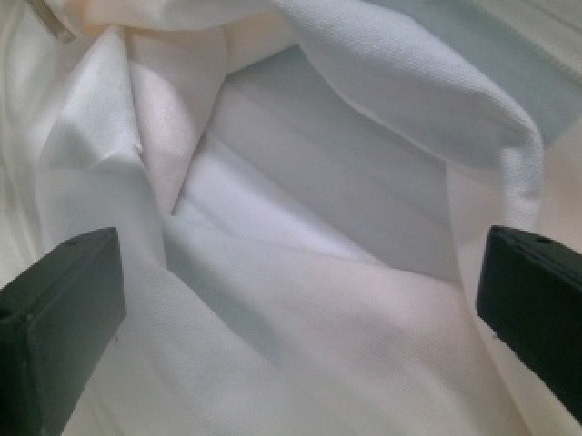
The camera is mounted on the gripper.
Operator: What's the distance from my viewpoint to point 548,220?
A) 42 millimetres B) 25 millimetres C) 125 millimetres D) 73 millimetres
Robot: C) 125 millimetres
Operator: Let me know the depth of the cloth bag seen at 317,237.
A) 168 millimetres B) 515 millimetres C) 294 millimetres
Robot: A) 168 millimetres
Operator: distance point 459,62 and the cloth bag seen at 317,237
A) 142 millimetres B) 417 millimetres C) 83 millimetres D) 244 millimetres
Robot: C) 83 millimetres
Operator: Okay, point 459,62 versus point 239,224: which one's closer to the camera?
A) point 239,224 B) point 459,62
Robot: B) point 459,62
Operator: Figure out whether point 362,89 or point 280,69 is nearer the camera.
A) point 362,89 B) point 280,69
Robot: A) point 362,89
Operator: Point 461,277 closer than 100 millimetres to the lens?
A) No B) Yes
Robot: A) No
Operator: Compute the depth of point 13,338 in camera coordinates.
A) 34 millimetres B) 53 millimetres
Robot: B) 53 millimetres
